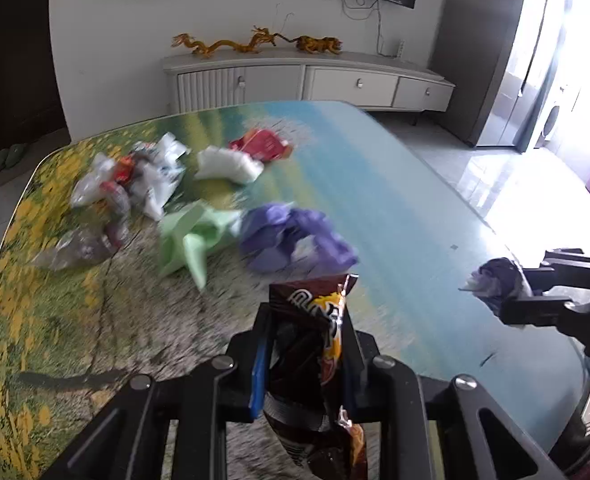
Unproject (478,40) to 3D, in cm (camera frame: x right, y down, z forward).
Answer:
(121.9, -134.4, 116.0)

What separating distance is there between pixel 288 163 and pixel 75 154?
1.110 ft

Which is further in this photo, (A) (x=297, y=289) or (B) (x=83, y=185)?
(B) (x=83, y=185)

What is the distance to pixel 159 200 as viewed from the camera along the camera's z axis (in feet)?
0.764

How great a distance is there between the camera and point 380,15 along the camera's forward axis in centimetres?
122.9

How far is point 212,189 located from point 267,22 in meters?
1.319

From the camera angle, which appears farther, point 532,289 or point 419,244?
point 419,244

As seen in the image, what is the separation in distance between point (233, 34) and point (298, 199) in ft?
4.232

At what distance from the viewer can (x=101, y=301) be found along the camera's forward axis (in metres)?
0.174

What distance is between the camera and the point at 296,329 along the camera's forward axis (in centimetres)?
9.2

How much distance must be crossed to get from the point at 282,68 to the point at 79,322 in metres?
1.223

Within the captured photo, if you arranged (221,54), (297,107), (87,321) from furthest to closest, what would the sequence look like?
(221,54)
(297,107)
(87,321)

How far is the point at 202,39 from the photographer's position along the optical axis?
1.014 m

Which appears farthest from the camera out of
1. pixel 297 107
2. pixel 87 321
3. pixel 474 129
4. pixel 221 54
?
pixel 474 129

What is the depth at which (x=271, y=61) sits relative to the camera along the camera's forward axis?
39.78 inches

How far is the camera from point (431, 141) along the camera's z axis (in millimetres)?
1545

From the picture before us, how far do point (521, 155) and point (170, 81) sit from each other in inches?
109.20

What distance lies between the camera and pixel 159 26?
869 mm

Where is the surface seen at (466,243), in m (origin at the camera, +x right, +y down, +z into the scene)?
(0.181, 0.004, 0.251)

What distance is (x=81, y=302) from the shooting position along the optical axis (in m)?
0.169

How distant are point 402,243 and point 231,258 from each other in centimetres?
15.3

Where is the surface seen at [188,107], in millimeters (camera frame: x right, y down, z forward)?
(-458, -561, 1013)

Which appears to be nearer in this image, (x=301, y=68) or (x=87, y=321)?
(x=87, y=321)
